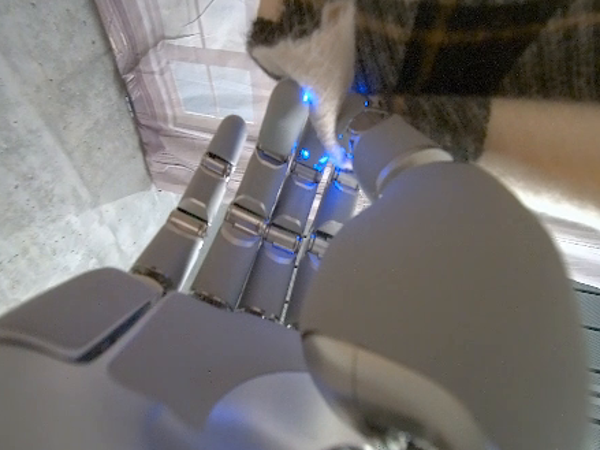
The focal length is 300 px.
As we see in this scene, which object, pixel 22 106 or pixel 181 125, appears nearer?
pixel 22 106

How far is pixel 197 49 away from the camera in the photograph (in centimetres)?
60.4

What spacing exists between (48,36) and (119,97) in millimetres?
203

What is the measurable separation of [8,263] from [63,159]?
0.701ft

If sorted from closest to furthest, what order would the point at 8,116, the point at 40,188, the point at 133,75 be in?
the point at 8,116 < the point at 40,188 < the point at 133,75

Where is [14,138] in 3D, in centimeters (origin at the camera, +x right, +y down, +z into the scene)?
(-49.6, -13.8, 50.5)

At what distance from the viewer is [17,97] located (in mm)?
503

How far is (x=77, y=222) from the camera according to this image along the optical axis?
66.7 centimetres

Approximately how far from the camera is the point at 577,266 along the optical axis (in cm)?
75.4

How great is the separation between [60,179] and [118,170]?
0.18 metres

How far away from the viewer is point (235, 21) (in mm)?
552

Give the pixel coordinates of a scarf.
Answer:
(496,52)

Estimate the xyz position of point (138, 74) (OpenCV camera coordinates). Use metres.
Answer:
(-0.360, -0.308, 0.670)

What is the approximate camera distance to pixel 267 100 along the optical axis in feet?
2.12

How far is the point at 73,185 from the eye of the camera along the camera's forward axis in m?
0.64

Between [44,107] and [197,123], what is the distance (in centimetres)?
29.1

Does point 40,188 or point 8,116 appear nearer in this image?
point 8,116

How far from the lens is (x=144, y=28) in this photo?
0.60 metres
